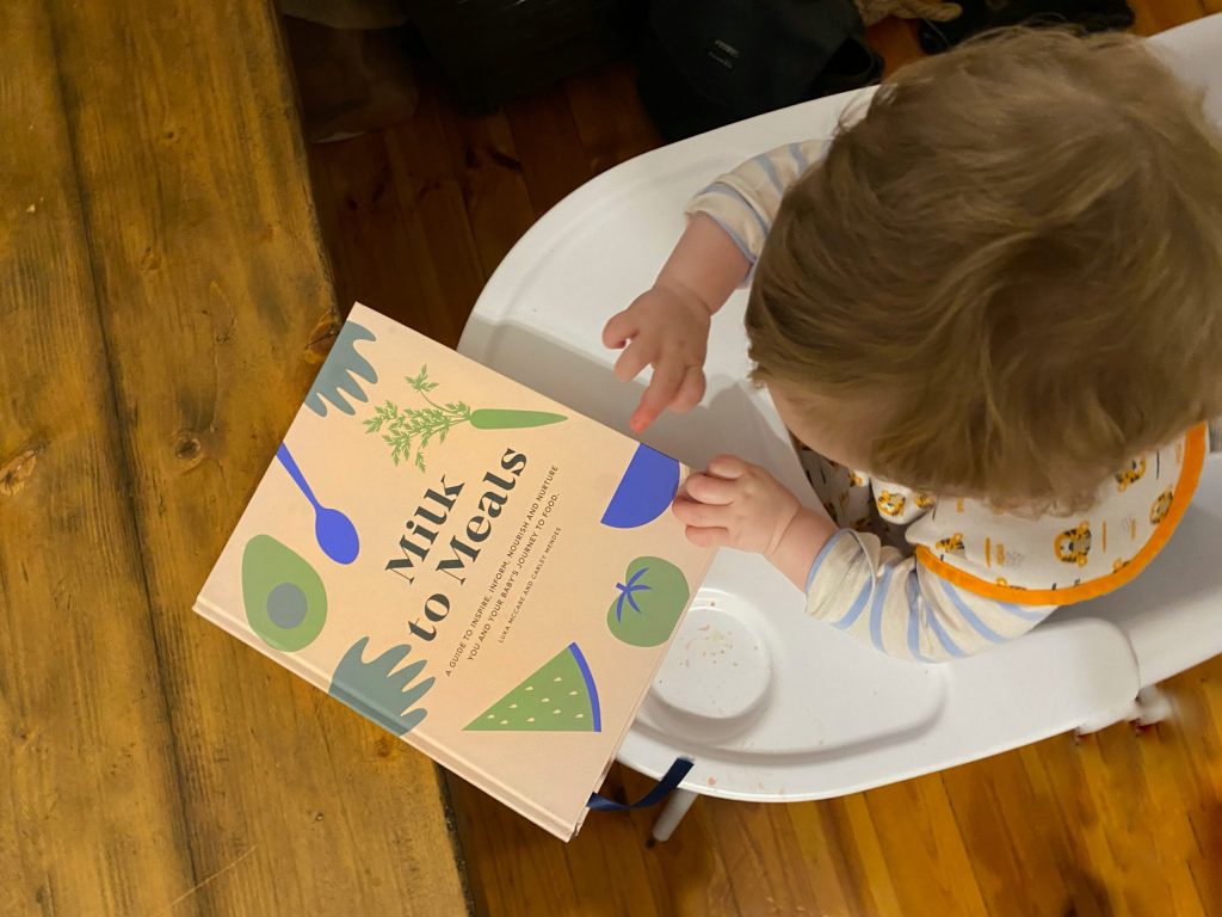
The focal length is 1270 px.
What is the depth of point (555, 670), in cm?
68.0
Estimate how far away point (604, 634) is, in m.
0.69
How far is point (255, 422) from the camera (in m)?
0.71
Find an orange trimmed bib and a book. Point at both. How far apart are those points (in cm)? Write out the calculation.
Orange trimmed bib: at (1019, 539), depth ≈ 69.0 cm
Book: at (463, 567), depth ≈ 69.2 cm
Difference across the image ≈ 30.2 cm
Depth difference = 69.2 - 69.0 = 0.2 cm
Total distance = √(difference across the image² + depth difference²) = √(30.2² + 0.2²) = 30.2 cm
